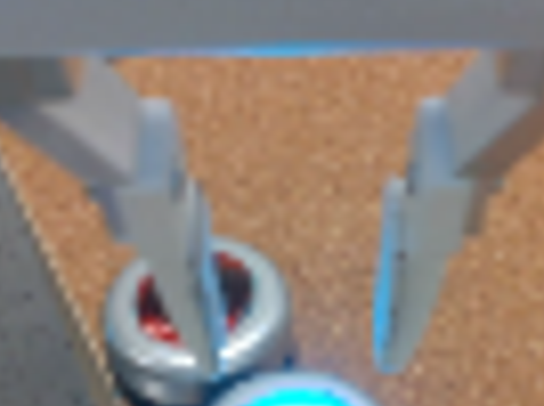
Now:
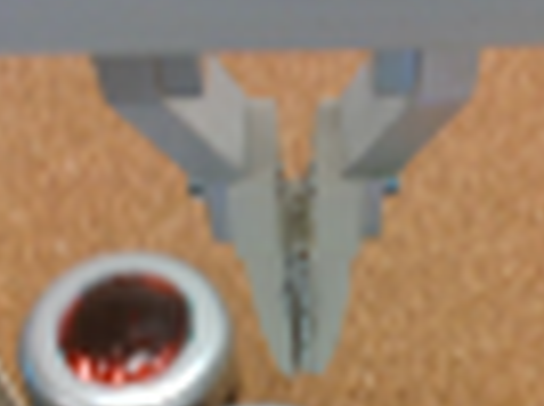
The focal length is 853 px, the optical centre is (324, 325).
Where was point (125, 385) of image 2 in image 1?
[188, 345]
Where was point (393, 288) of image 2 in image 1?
[452, 288]
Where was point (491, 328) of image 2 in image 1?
[543, 331]
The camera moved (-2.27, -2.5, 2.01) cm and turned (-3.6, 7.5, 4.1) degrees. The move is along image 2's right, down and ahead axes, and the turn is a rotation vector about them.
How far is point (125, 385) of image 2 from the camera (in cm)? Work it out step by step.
Same point in image 1: (188, 345)
Lens distortion: small
Corrected for the turn = (188, 345) rotated by (3.6, -7.5, -4.1) degrees = (70, 305)
Parallax in y = 305 - 385 = -80 px
Pixels from centre = 305 - 325 = -20 px
Depth = (focal length · move down - pixels from centre · move ahead) / parallax = (853 · (-2.5) - (-20) · 2.01) / (-80) = (-2132.5 - (-40.2)) / (-80) = -2092.3 / (-80) = 26.2 cm
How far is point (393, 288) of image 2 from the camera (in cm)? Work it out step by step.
Same point in image 1: (452, 288)
Lens distortion: small
Corrected for the turn = (452, 288) rotated by (3.6, -7.5, -4.1) degrees = (335, 230)
Parallax in x = 335 - 393 = -58 px
Pixels from centre = 335 - 324 = 11 px
Depth = (focal length · move right - pixels from centre · move ahead) / parallax = (853 · (-2.27) - 11 · 2.01) / (-58) = (-1936.31 - 22.11) / (-58) = -1958.42 / (-58) = 33.8 cm
